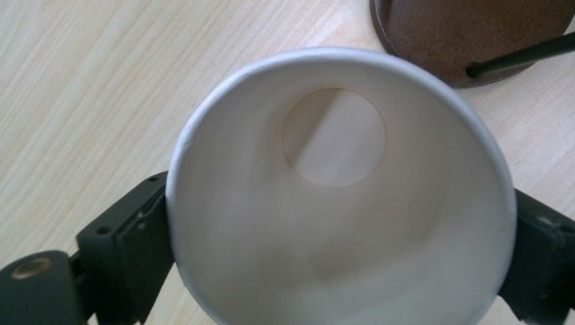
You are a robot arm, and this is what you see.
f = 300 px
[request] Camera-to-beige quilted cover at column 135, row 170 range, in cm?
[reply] beige quilted cover not visible
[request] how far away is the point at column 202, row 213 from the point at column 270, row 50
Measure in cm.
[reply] 12.9
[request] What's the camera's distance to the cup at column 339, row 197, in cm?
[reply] 15.9
